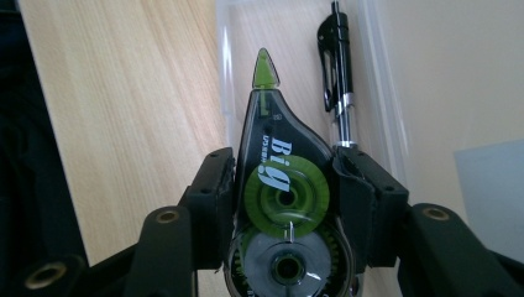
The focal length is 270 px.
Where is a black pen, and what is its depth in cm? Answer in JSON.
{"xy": [334, 30], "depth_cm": 13.2}
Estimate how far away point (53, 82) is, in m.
0.17
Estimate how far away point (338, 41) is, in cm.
13.1
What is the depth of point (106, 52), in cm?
16.8
